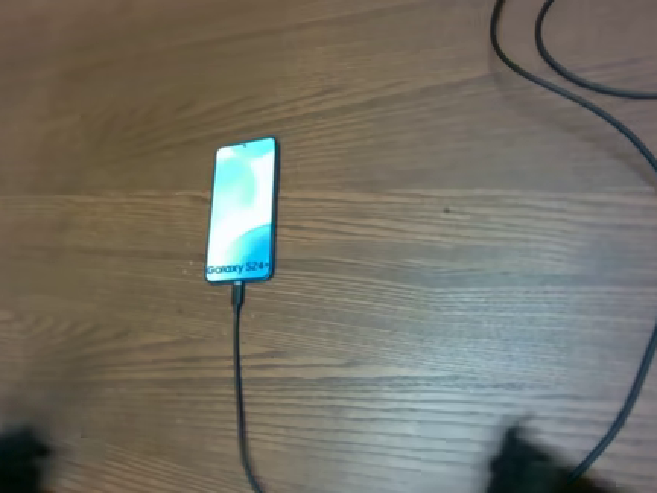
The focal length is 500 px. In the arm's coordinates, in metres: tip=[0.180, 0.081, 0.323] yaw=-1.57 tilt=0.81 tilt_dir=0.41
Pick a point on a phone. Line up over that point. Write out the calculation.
Phone: pixel (239, 260)
Where the gripper would land: (431, 430)
Error right in the picture ~ -0.174 m
Error up in the picture ~ 0.161 m
Picture right, in the arm's axes = (cos(yaw), sin(yaw)) = (cos(-1.57), sin(-1.57)) = (0.001, -1.000)
Picture up, in the arm's axes = (-sin(yaw), cos(yaw)) = (1.000, 0.001)
Move = error right * picture right + error up * picture up = -0.174 * (0.001, -1.000) + 0.161 * (1.000, 0.001) = (0.161, 0.174) m
Target = tip + move = (0.180, 0.081) + (0.161, 0.174) = (0.341, 0.255) m
Length of the move = sqrt(0.161**2 + 0.174**2) = 0.237 m
Already lined up (within 0.02 m)? 0.237 >= 0.02, so no
